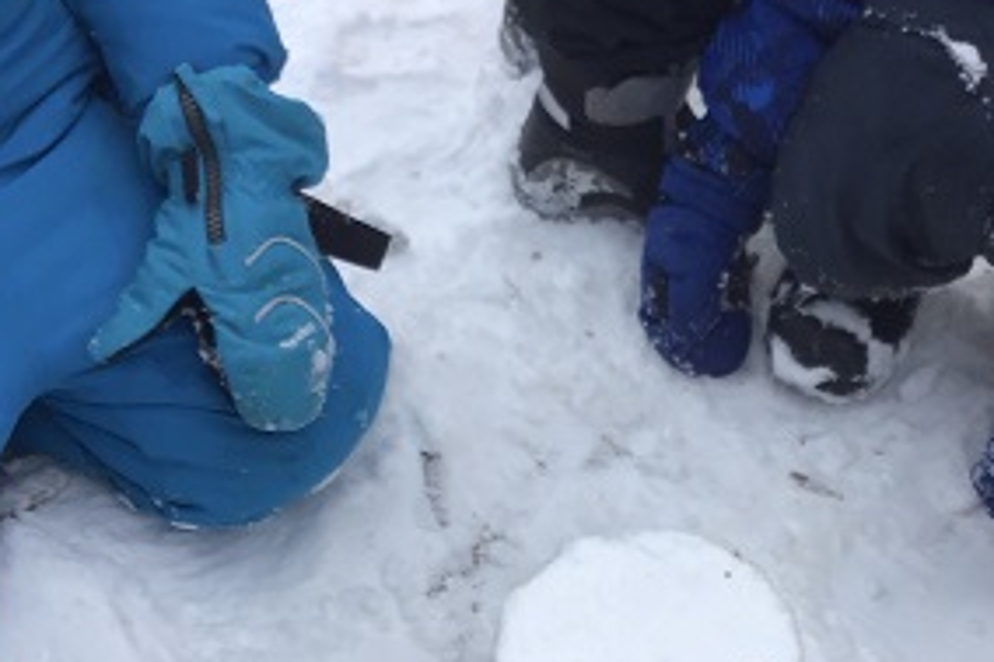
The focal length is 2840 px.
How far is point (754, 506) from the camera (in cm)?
187.6
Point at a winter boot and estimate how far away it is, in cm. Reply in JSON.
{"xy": [596, 145], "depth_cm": 199.0}
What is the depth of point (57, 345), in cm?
175.1
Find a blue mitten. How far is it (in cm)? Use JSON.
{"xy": [236, 243], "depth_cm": 173.5}
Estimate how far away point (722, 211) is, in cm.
191.9
